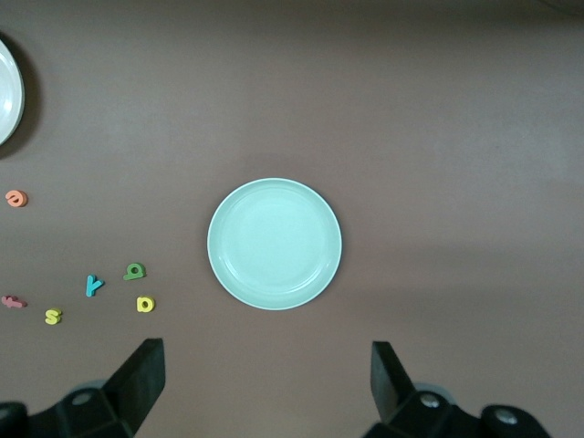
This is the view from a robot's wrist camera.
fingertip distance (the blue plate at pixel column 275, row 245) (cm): 37.8
